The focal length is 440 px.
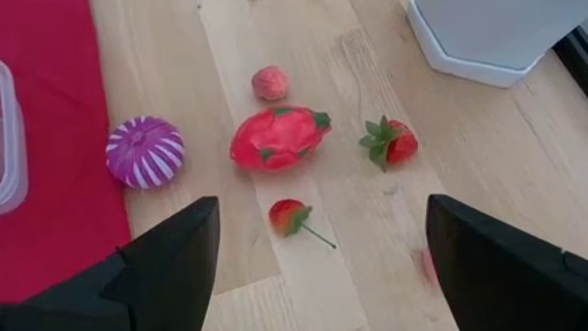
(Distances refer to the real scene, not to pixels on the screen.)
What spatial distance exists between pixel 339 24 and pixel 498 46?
13.8cm

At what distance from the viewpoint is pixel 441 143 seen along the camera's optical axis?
1.182ft

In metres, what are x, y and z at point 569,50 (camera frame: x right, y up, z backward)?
(0.244, 0.102, -0.386)

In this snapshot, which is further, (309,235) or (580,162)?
(580,162)

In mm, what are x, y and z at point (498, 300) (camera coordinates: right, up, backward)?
(35, -23, -78)

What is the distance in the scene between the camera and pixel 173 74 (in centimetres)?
37.2

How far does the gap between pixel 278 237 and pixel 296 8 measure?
21.7cm

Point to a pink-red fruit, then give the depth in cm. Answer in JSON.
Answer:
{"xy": [278, 137], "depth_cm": 31.0}

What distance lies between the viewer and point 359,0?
41.4 centimetres

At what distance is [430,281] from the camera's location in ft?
1.045

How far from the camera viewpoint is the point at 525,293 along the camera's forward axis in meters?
0.071

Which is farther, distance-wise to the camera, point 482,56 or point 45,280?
point 482,56

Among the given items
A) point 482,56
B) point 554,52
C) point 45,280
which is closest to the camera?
point 45,280

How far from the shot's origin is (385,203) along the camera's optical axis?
338mm

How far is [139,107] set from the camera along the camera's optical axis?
359 millimetres

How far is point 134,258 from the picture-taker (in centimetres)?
7.2

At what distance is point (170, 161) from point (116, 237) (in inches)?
2.61

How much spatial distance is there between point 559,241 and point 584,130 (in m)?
0.104
